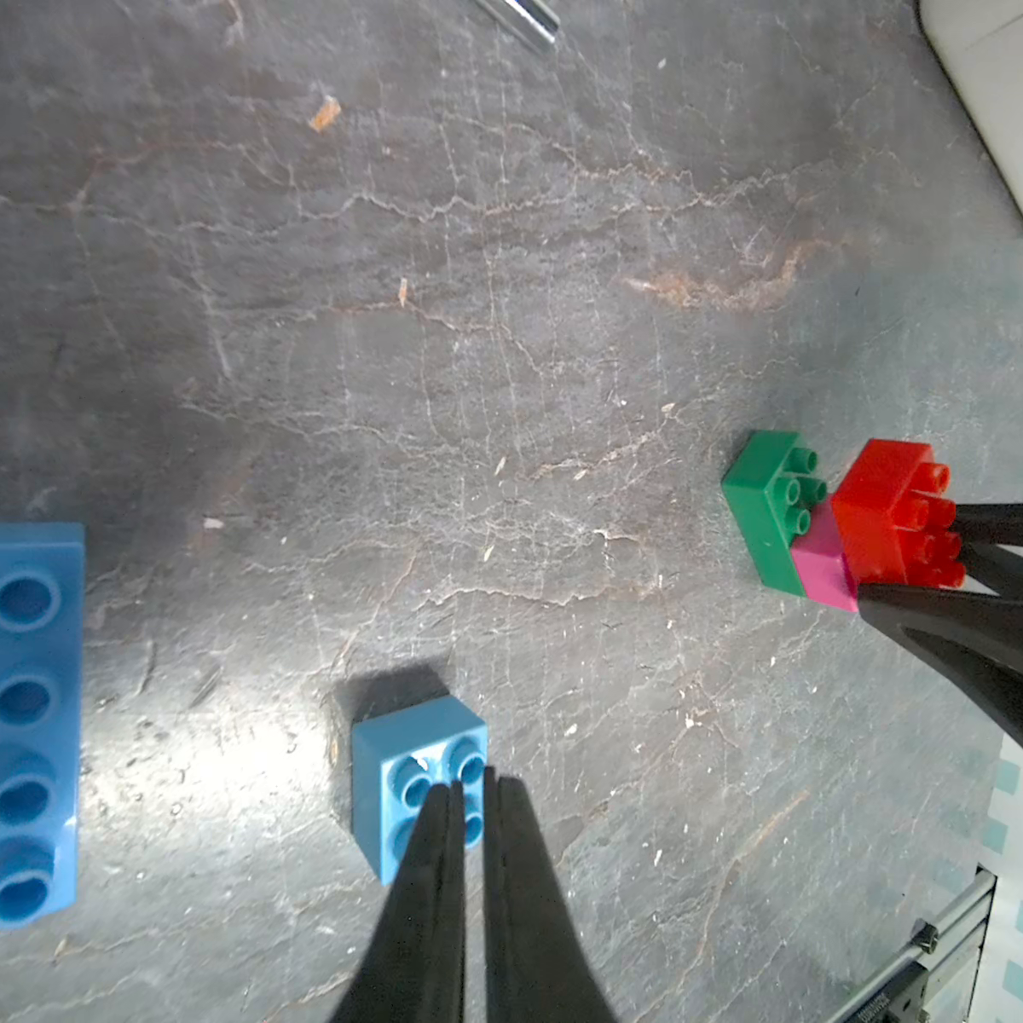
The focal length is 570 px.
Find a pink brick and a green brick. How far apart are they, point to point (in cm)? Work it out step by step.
Pink brick: pixel (818, 548), depth ≈ 22.7 cm
Green brick: pixel (773, 492), depth ≈ 22.3 cm
Difference across the image ≈ 2.9 cm
Depth difference = 22.7 - 22.3 = 0.4 cm
Total distance = √(difference across the image² + depth difference²) = √(2.9² + 0.4²) = 2.9 cm
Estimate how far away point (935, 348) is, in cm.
33.4
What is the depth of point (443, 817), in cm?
8.3
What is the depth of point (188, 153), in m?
0.12
